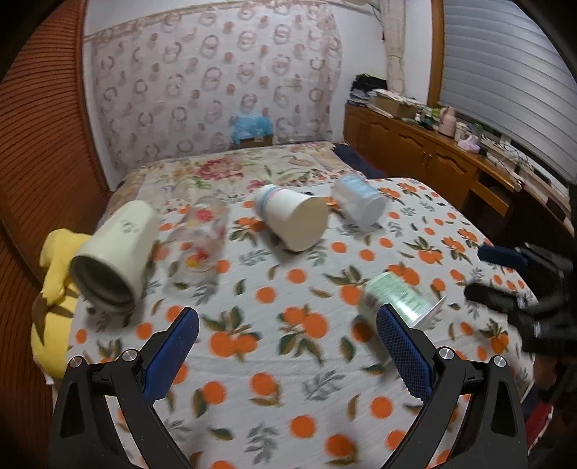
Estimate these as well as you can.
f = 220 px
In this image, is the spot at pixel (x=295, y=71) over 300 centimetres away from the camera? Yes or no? no
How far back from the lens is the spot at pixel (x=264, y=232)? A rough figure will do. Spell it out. thirty centimetres
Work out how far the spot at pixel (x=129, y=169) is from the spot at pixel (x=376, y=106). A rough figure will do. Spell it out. two hundred thirty-eight centimetres
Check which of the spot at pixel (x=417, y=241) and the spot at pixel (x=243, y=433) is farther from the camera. the spot at pixel (x=417, y=241)
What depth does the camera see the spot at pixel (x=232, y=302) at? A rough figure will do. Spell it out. twenty-two centimetres
